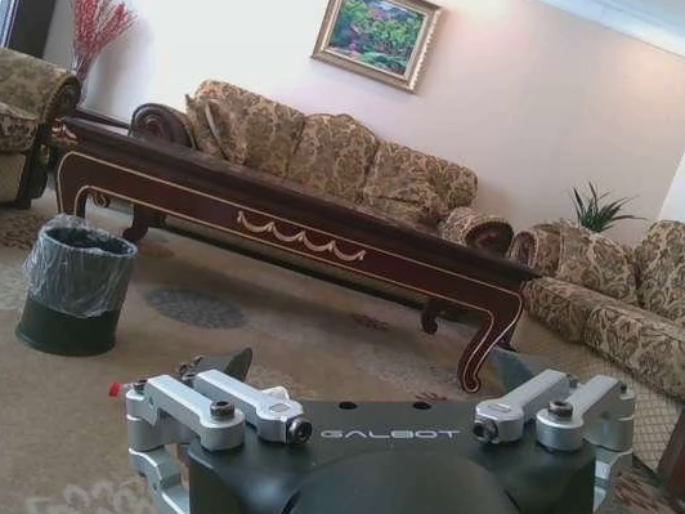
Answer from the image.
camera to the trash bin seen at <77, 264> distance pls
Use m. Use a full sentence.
The trash bin seen at <77, 264> is at a depth of 1.138 metres.
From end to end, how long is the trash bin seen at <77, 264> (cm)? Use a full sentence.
The overall length of the trash bin seen at <77, 264> works out to 33.6 centimetres.
